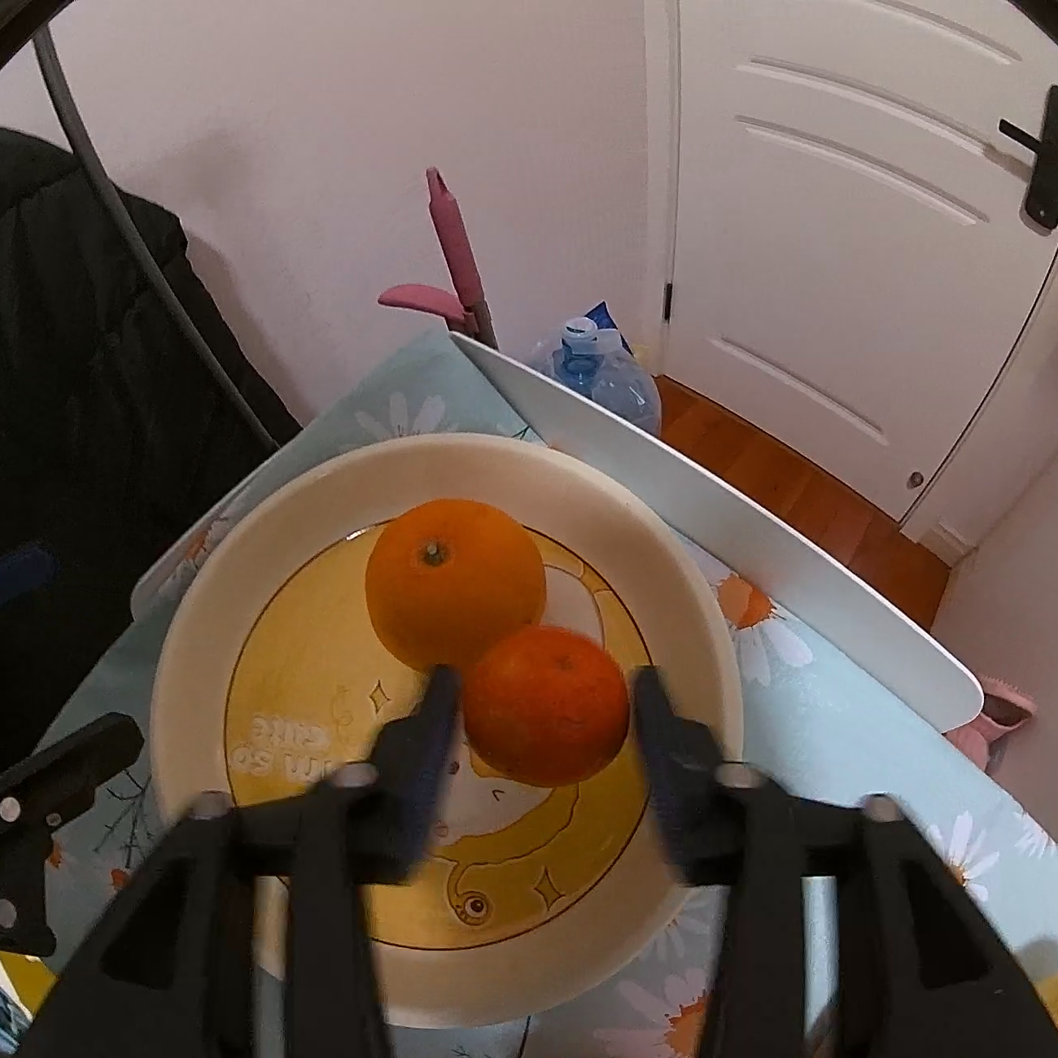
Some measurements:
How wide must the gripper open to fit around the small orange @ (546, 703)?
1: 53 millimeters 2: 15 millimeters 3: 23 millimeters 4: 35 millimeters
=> 4: 35 millimeters
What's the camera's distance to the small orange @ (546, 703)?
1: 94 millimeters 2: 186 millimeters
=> 1: 94 millimeters
